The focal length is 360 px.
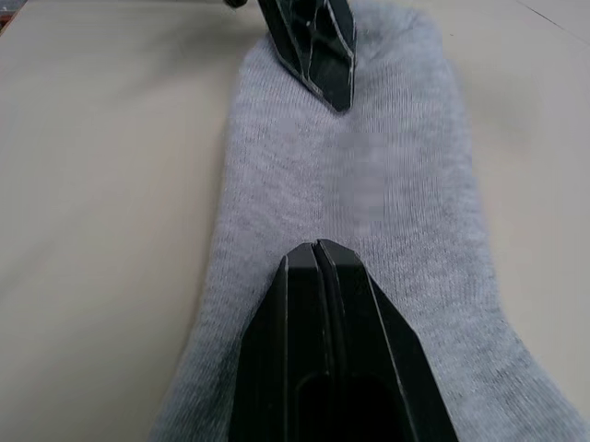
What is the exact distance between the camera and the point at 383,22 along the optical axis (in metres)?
0.149

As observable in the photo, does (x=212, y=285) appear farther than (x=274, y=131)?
No

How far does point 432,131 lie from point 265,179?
61 mm

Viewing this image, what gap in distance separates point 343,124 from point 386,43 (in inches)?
1.71

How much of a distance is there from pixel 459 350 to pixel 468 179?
5.5 cm

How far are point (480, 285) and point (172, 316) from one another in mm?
74

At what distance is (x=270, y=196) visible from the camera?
0.104m

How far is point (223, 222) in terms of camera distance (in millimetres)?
97

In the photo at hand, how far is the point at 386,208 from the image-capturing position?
10.4 centimetres

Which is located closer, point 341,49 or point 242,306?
point 242,306

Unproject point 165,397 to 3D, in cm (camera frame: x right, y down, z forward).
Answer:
(-2.6, 3.6, 7.1)

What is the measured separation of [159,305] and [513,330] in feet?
0.272

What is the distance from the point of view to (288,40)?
4.68 inches

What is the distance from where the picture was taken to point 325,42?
12.3 centimetres

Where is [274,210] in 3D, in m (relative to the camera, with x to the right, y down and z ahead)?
(-0.006, -0.002, 0.101)

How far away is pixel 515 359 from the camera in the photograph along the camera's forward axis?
80 mm

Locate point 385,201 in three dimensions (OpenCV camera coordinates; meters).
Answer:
(0.026, -0.005, 0.106)

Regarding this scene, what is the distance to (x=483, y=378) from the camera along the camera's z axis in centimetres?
7.7

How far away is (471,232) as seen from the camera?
0.317 ft

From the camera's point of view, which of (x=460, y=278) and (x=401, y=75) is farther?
(x=401, y=75)

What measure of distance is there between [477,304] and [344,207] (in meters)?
0.043
